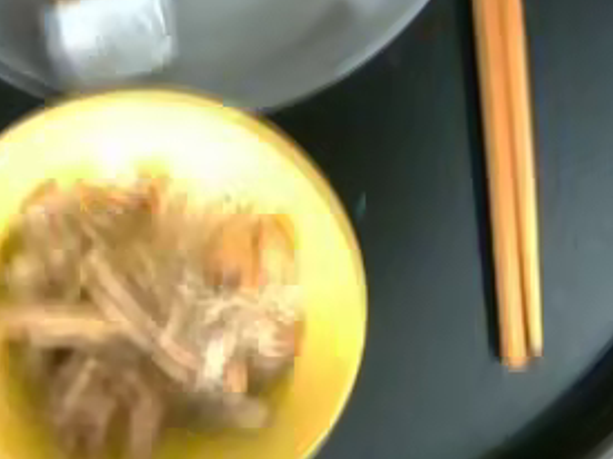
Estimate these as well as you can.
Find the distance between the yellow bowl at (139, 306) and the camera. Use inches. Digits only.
8.6
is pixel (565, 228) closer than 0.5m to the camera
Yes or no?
yes
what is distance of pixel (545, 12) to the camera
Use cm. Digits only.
25.8
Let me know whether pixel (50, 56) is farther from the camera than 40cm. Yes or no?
no
